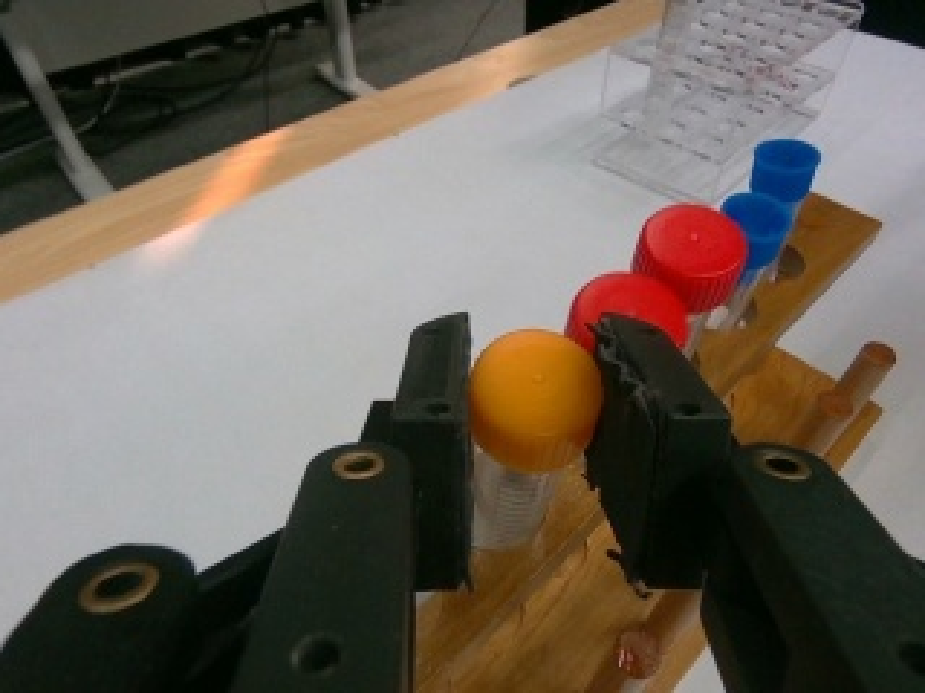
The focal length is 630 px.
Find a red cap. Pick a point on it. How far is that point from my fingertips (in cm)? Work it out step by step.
Where the fingertips would meet: at (527, 389), depth ≈ 11.4 cm
Red cap: at (692, 241), depth ≈ 12.2 cm
Forward = object depth - fingertip depth = 12.2 - 11.4 = 0.8 cm
Right of the fingertips ≈ 3.3 cm
Down from the fingertips ≈ -2.8 cm
Total distance = √(forward² + right² + down²) = √(0.8² + 3.3² + (-2.8)²) = 4.4 cm
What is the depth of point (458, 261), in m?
0.33
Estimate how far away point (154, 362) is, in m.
0.28
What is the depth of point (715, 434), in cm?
7.1
